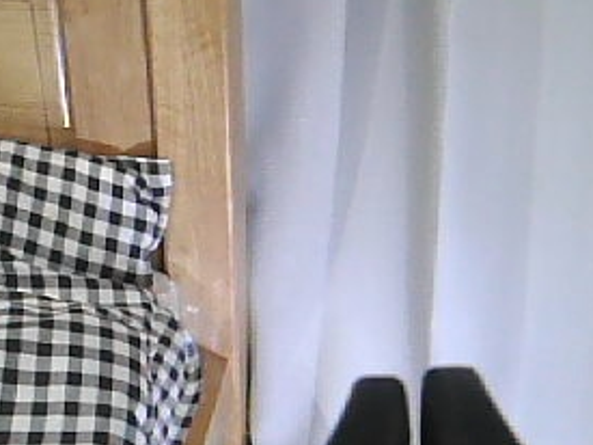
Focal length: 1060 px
What's the range from the camera to the point at (x=337, y=191)?
Answer:
100 cm
Guess how far the point at (x=475, y=327) is from the lens.
Answer:
99 cm
Is the point at (x=512, y=251) further back in the scene than the point at (x=210, y=5)?
Answer:
yes
How much more distant than the point at (x=93, y=253) is the point at (x=309, y=217)?
Answer:
13 cm
Does the point at (x=221, y=392) sit beyond the 200 cm mark from the camera?
Answer:
no
What is the true 3D distance from the point at (x=309, y=217) to the point at (x=93, y=253)?
Answer:
22 cm
Could you work out the distance between the point at (x=210, y=5) and the point at (x=221, y=392)?
Answer:
34 cm
